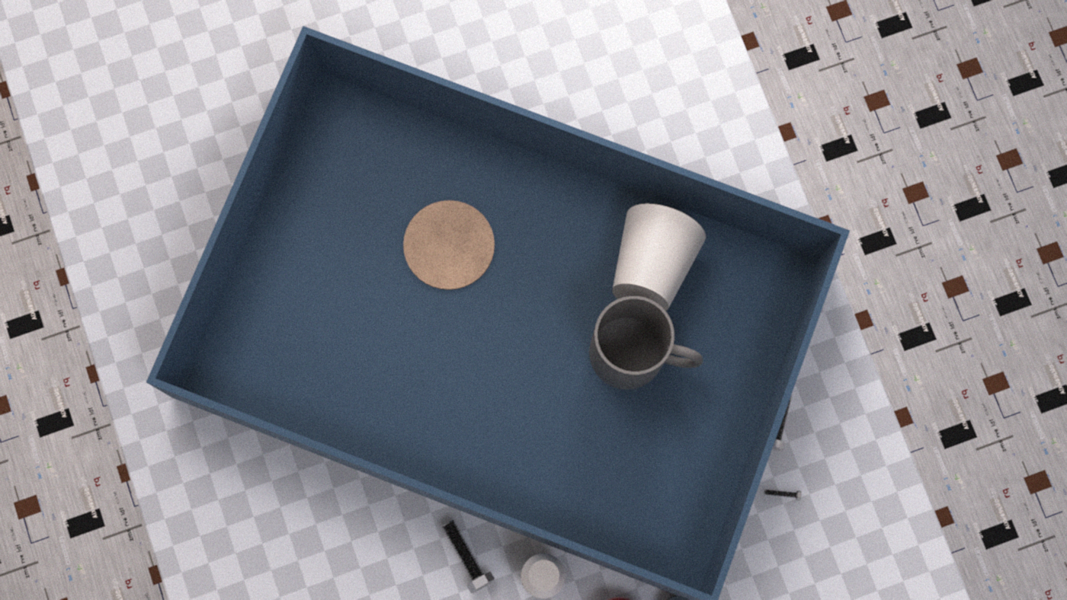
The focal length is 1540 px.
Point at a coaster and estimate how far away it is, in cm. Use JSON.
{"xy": [449, 244], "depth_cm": 166.7}
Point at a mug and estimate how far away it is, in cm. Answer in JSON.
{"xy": [636, 343], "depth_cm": 164.9}
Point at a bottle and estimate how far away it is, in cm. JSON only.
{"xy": [543, 576], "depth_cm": 150.1}
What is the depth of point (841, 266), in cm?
243.6
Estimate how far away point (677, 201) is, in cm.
166.4
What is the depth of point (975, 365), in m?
2.41
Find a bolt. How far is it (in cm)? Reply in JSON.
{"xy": [467, 559], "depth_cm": 159.4}
